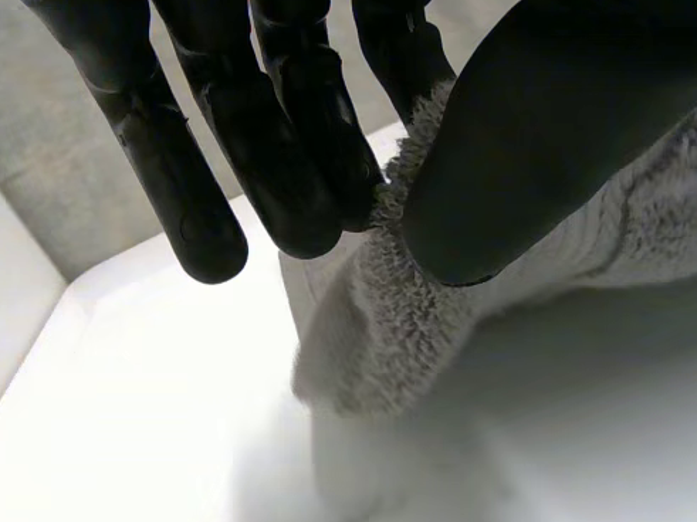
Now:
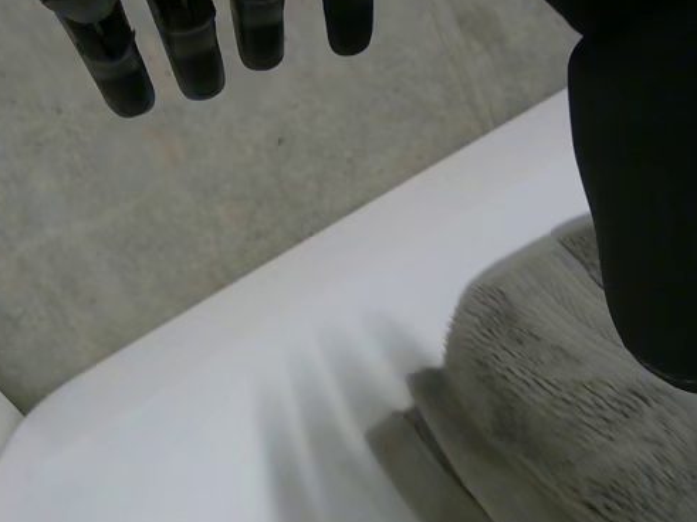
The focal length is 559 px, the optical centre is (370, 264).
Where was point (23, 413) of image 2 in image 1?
[69, 281]
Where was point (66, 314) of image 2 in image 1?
[105, 207]
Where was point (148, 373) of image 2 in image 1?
[173, 251]
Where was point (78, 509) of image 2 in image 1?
[133, 321]
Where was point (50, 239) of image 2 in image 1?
[98, 146]
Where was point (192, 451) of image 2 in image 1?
[213, 287]
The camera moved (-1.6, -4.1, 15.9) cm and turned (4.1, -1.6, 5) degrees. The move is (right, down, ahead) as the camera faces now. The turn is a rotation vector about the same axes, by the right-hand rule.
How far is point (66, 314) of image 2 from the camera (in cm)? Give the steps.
Same point in image 1: (105, 207)
Lens distortion: small
With the camera's turn undone = (105, 207) rotated by (-4.1, 1.6, -5) degrees = (123, 270)
Shift in x = 123 - 66 = 57 px
Pixels from centre = 123 - 370 = -247 px
Depth = (focal length · move right - pixels from centre · move ahead) / shift = (559 · (-1.6) - (-247) · 15.9) / 57 = (-894.4 - (-3927.3)) / 57 = 3032.9 / 57 = 53.2 cm
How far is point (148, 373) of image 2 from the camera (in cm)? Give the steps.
Same point in image 1: (173, 251)
Lens distortion: small
With the camera's turn undone = (173, 251) rotated by (-4.1, 1.6, -5) degrees = (191, 307)
Shift in y = 307 - 373 = -66 px
Pixels from centre = 307 - 264 = 43 px
Depth = (focal length · move down - pixels from centre · move ahead) / shift = (559 · (-4.1) - 43 · 15.9) / (-66) = (-2291.9 - 683.7) / (-66) = -2975.6 / (-66) = 45.1 cm
